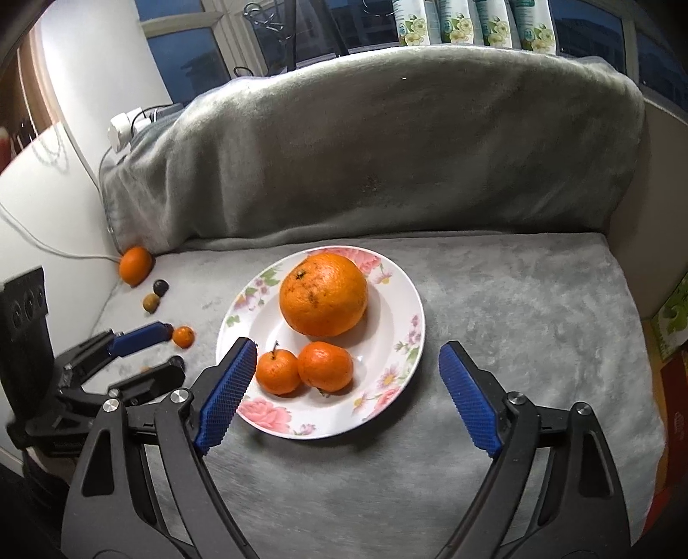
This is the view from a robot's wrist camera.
- Please tell me the depth of pixel (241, 222) as seen from the camera.
a. 14.3 centimetres
b. 22.1 centimetres
c. 34.0 centimetres
- c
- which one is more distant pixel (318, 198) or pixel (294, 98)
a. pixel (294, 98)
b. pixel (318, 198)
- b
- the depth at pixel (391, 421)?
a. 16.5 centimetres
b. 31.7 centimetres
- a
- Which object has the greater depth, pixel (295, 64) or pixel (385, 100)?
a. pixel (385, 100)
b. pixel (295, 64)
- b
